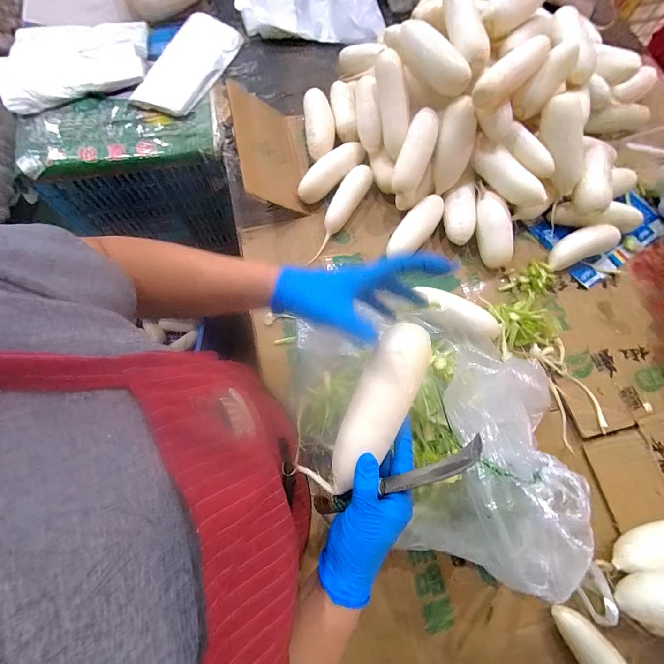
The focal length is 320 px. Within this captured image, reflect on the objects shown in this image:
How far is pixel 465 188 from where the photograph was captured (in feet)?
2.045

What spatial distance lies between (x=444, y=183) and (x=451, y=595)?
71.6cm

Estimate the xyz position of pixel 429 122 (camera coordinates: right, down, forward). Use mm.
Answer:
(173, -373, 561)

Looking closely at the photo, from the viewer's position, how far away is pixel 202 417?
0.785 feet

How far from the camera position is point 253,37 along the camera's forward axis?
81.4cm

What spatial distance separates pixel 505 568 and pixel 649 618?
249mm

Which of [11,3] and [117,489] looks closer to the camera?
[117,489]

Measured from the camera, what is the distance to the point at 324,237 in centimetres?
63.0

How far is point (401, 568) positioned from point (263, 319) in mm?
457

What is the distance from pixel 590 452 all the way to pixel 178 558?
2.092 feet

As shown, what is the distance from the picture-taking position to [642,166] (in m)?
0.713

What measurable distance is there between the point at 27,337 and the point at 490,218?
670 millimetres

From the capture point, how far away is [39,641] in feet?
0.445

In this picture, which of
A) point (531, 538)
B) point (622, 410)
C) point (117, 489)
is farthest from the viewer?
point (622, 410)

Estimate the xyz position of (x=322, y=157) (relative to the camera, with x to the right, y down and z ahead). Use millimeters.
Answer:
(-20, -356, 644)

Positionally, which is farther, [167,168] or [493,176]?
[167,168]

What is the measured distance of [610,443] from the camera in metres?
0.540

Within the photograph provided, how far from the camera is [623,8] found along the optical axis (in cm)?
92.4

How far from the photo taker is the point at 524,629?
46.8cm

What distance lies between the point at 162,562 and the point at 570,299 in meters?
0.745

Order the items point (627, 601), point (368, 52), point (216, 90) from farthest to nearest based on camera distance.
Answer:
point (216, 90) > point (368, 52) > point (627, 601)

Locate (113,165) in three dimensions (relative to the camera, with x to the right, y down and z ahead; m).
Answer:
(-0.493, -0.375, 0.711)

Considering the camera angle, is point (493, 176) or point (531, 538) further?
point (493, 176)
